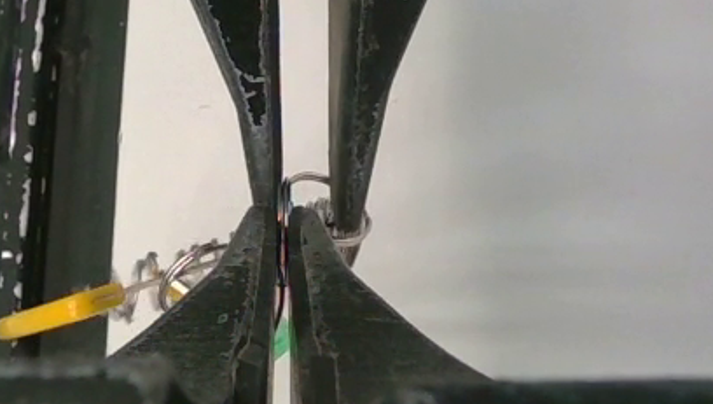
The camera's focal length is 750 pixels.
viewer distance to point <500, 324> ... 378 mm.
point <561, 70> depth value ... 396 mm.
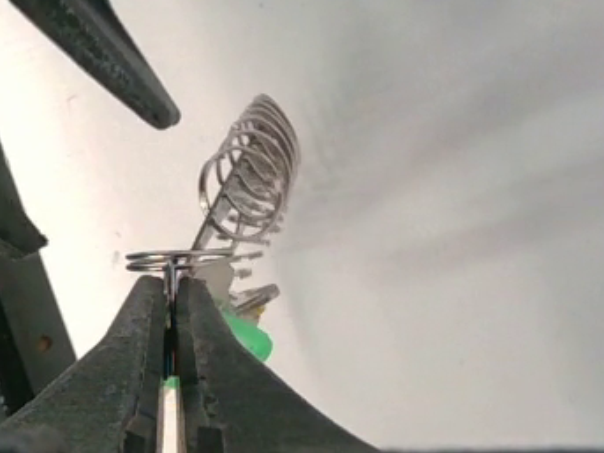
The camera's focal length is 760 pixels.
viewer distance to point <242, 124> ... 333 mm.
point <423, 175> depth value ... 338 mm.
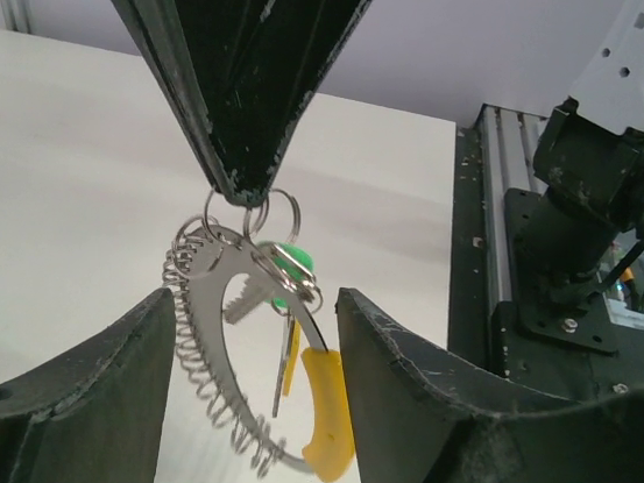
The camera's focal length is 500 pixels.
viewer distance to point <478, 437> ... 56 mm.
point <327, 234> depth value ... 459 mm.
